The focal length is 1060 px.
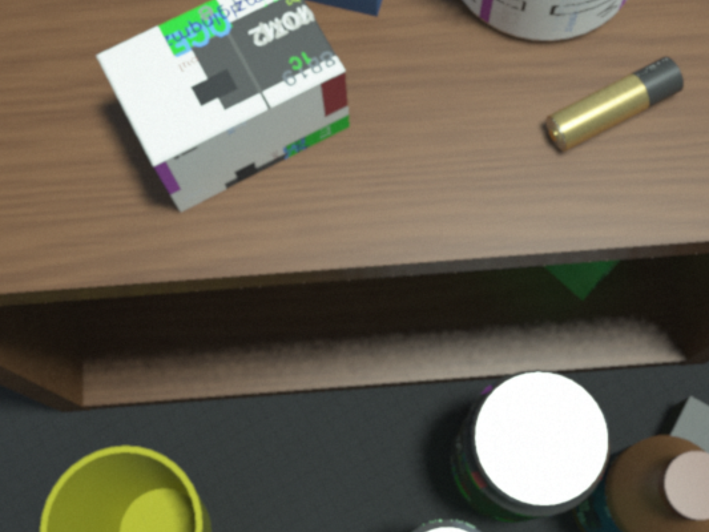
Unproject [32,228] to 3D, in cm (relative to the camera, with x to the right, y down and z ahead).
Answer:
(-11.7, -1.4, 38.9)

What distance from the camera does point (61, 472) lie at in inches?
25.50

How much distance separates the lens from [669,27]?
403 mm

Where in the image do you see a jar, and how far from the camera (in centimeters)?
(530, 447), 51.1 centimeters

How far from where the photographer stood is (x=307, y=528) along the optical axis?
2.082 feet

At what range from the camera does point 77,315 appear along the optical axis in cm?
64.5

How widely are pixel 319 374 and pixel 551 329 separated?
0.471 feet

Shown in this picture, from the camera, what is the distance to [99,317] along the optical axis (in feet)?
2.150

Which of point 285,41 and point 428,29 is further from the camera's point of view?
point 428,29

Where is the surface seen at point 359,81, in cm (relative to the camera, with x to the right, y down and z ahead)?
(0.2, -6.9, 40.0)

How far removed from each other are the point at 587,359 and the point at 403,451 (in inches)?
4.90

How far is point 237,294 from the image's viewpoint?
0.657 metres

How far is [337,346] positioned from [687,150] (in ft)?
0.995

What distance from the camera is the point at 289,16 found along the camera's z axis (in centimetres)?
35.4

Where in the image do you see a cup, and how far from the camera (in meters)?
[123,528], 0.634 meters

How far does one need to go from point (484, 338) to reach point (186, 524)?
21.1cm

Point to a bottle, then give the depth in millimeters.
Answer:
(656, 498), 489 millimeters

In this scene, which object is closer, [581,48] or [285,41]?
[285,41]

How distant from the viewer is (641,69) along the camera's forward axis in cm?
38.6
